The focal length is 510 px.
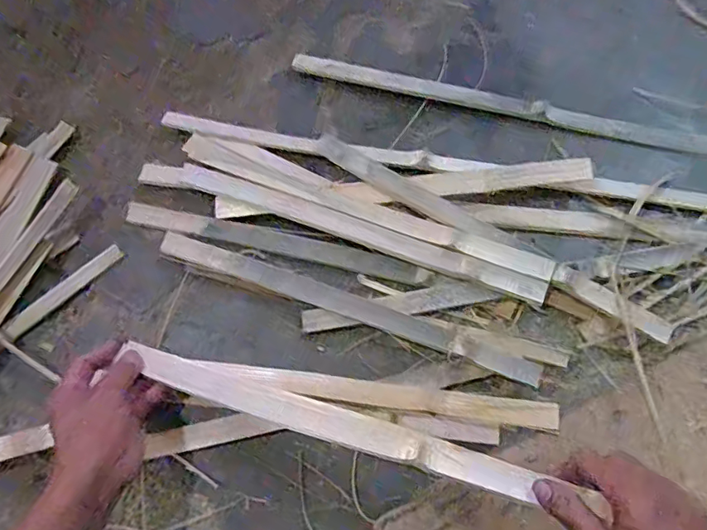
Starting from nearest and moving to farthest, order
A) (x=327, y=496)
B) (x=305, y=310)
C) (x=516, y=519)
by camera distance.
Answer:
(x=516, y=519)
(x=327, y=496)
(x=305, y=310)

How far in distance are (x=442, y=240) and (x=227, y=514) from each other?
331mm

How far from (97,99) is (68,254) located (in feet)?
0.60

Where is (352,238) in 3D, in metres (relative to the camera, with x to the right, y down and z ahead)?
(-0.001, -0.027, 0.532)

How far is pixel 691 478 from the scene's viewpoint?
16.65 inches

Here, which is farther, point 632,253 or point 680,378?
point 632,253

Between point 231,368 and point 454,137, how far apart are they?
0.35 metres

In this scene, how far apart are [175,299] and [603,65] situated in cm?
54.9

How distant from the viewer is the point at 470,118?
593mm

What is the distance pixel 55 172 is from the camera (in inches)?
21.73

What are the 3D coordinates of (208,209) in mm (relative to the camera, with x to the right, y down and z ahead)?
(-154, -58, 540)

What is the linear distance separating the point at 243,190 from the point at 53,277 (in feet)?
0.70

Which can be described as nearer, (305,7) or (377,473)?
(377,473)

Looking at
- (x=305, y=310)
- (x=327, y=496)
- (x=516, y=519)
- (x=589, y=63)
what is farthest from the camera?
(x=589, y=63)

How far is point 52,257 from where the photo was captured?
0.53 m

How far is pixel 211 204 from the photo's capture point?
1.772 feet

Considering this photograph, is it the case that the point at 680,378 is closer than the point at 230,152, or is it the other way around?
the point at 680,378

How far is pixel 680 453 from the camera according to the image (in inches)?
16.86

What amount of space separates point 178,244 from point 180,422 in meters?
0.18

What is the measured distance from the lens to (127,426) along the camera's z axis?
413mm

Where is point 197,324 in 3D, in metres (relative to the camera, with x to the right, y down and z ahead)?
(-0.159, 0.060, 0.520)

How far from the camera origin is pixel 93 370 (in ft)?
1.52

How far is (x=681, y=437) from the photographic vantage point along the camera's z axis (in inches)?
16.99
